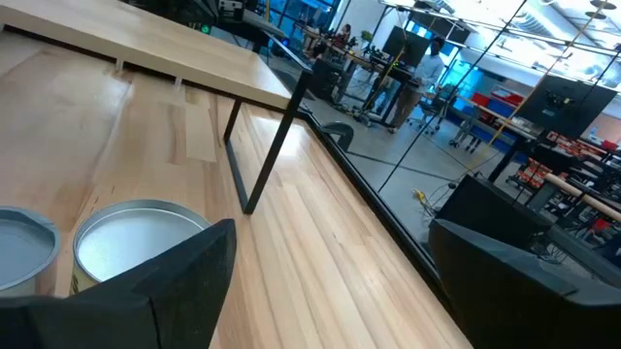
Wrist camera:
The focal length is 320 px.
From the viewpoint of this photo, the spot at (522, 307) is 6.8 cm away.
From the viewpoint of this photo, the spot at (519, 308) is 6.9 cm away.
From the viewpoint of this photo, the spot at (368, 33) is 379.9 cm away.
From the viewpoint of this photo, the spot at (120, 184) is 32.5 cm away.
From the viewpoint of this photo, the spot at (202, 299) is 8.0 cm away.
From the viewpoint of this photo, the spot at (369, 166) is 303.0 cm away.
